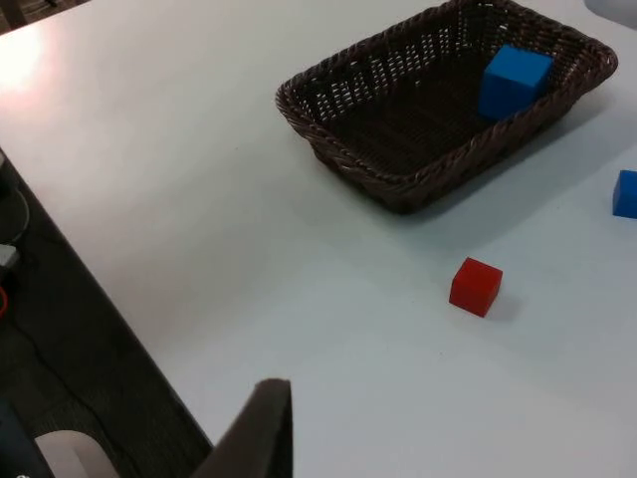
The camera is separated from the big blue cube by 56 cm.
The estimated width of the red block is 3 cm.
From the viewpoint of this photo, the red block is 45 cm away.
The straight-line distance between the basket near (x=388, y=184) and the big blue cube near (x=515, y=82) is 18 cm.
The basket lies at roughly 48 cm from the camera.
